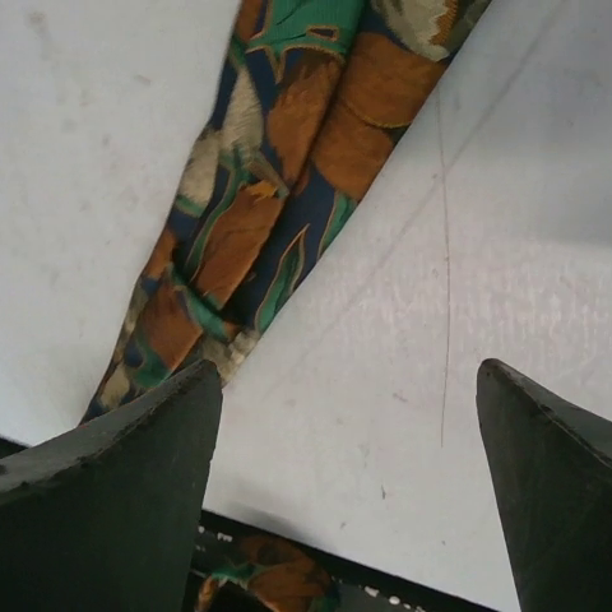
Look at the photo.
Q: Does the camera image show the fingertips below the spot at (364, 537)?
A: No.
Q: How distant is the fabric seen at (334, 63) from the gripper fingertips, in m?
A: The fingertips are 0.096 m from the fabric seen at (334, 63).
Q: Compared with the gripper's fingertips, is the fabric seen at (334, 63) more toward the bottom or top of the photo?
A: The fabric seen at (334, 63) is nearer the top of the photo than the gripper's fingertips.
